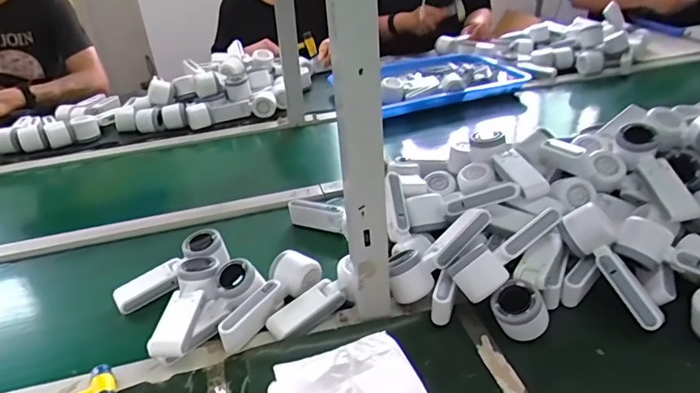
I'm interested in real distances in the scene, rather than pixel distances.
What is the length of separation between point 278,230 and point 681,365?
617 millimetres

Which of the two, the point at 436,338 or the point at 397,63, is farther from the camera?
the point at 397,63

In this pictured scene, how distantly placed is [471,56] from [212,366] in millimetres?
1170

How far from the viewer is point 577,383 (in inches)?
23.51

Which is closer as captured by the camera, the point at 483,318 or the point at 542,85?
the point at 483,318

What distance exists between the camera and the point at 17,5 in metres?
1.40

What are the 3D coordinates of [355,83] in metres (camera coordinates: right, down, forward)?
(0.005, -0.109, 0.481)

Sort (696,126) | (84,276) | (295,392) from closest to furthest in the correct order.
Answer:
(295,392) < (696,126) < (84,276)

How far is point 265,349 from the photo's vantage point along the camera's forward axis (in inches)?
23.65

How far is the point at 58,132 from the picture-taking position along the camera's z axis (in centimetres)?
117.3

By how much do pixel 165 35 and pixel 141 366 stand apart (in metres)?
2.00

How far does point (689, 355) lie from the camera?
0.57m

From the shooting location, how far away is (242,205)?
0.96 meters

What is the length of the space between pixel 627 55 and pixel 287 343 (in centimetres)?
116.3

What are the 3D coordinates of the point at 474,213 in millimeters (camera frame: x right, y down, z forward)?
(169, 23, 681)

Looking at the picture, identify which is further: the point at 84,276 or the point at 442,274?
the point at 84,276

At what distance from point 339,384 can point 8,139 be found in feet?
3.48

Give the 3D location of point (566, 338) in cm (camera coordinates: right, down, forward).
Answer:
(26.4, 17.3, 61.2)

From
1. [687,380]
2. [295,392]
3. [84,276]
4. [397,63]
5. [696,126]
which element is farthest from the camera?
[397,63]

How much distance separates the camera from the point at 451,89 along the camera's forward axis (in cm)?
121.9

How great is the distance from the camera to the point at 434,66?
146.2 cm

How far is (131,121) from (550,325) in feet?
3.40

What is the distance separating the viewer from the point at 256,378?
1.890 feet
